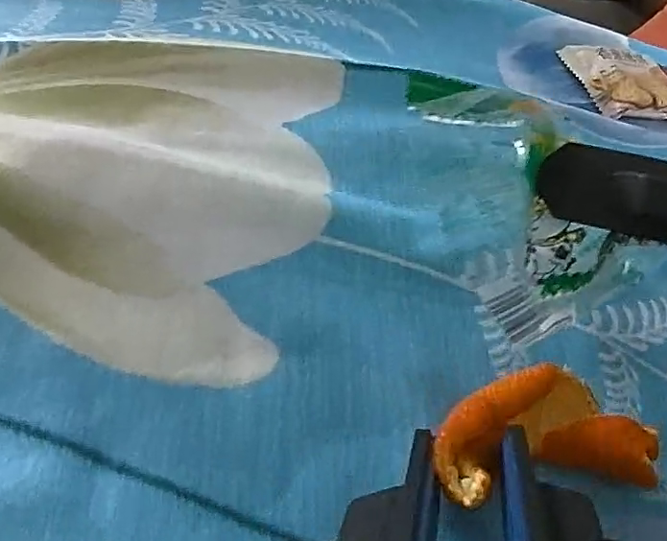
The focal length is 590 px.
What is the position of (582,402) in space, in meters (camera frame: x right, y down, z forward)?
(0.056, 0.030, 0.124)

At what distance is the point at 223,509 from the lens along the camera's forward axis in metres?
0.11

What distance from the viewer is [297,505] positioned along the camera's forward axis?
113mm

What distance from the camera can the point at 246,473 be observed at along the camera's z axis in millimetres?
115

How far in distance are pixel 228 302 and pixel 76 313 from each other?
0.04 meters

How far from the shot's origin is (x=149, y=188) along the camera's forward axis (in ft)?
0.51

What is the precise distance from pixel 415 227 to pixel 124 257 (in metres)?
0.08

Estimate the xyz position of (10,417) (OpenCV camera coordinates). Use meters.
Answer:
(-0.072, 0.030, 0.113)

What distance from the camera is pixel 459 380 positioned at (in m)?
0.14

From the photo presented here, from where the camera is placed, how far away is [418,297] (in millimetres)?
150

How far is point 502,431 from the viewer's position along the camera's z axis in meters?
0.11

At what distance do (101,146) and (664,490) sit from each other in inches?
7.04

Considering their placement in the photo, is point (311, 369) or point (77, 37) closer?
point (311, 369)

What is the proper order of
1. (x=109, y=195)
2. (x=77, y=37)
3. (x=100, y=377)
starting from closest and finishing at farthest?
(x=100, y=377), (x=109, y=195), (x=77, y=37)

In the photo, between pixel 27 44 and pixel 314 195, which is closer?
pixel 314 195

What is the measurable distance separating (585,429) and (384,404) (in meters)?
0.05

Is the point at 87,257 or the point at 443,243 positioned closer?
the point at 87,257

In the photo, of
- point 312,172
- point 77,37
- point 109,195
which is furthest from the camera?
point 77,37

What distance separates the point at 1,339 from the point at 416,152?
13.5cm

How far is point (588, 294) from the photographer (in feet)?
0.46

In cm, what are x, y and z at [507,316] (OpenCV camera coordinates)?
(4.6, 1.2, 15.1)

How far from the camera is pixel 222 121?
17.9 centimetres

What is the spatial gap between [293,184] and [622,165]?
90 millimetres
